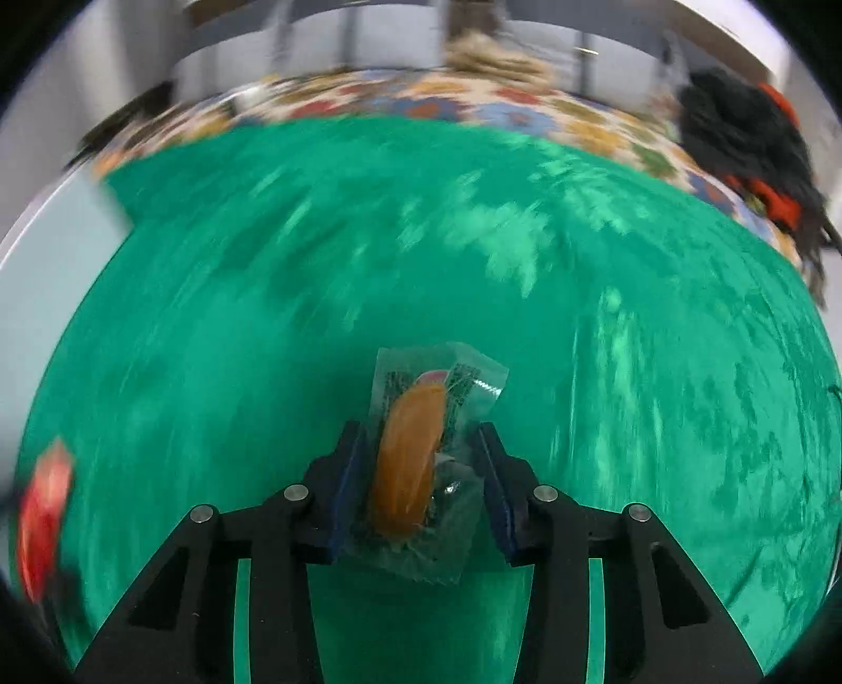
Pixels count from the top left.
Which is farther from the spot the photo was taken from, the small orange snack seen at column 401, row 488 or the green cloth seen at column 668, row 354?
The green cloth
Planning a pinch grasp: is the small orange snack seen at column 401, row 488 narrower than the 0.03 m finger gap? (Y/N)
Y
